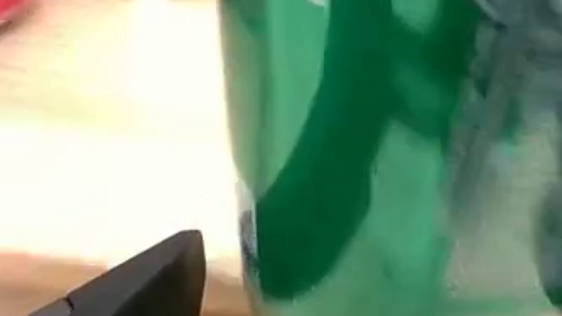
<question>Distance and direction, both horizontal and vertical, from the gripper's aim to the green can at pixel (385, 112)? Use centimetres. Roughly is fine.</question>
<answer>1 to the left, 4 up</answer>
<question>what depth is the green can at pixel (385, 112) at
Use centimetres. Roughly is fine. Just the number.</question>
<answer>6</answer>
